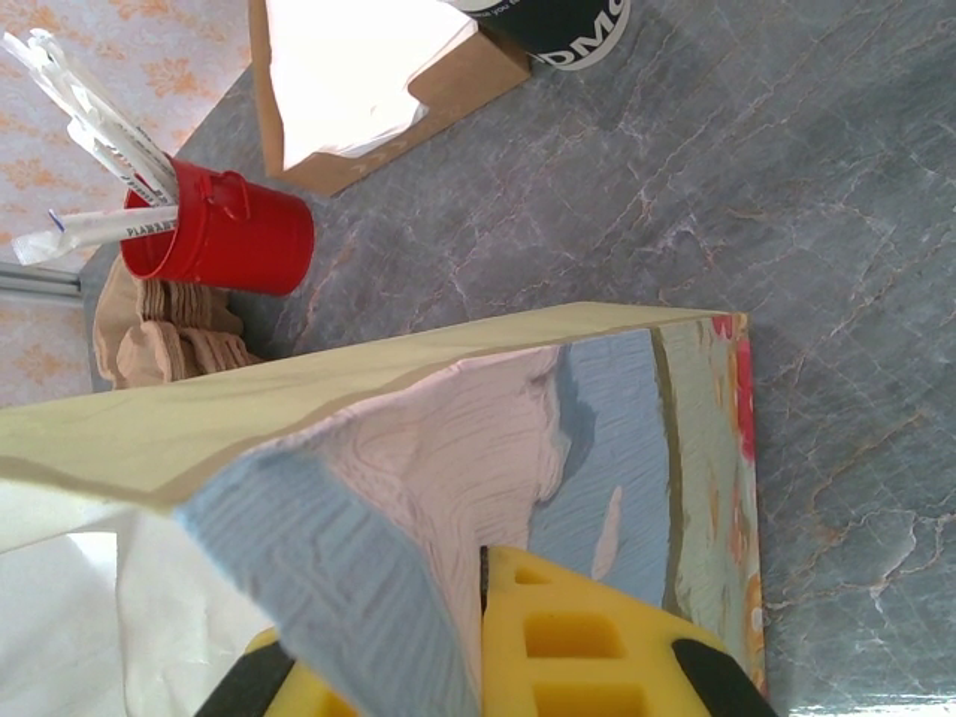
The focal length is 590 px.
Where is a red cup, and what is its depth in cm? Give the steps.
Pixel: (244, 235)
Opposite edges: (208, 284), (234, 172)
Span in the image = √((234 - 208)² + (284 - 172)²) = 115 px
Actual span ≈ 8.9 cm
Depth = focal length · actual span / span in the image = 590 · 8.9 / 115 = 45.7 cm
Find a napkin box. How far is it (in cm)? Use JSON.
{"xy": [486, 66], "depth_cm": 35.6}
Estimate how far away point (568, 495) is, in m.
0.12
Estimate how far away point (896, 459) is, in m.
0.25
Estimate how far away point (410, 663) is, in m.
0.06
